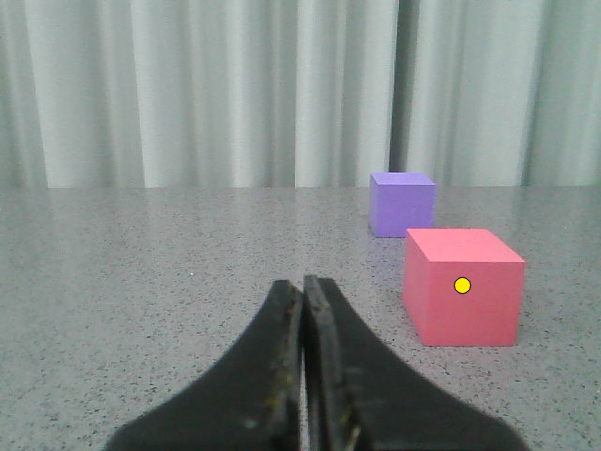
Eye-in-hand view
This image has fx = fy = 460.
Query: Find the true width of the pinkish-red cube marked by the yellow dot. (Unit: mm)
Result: 83 millimetres
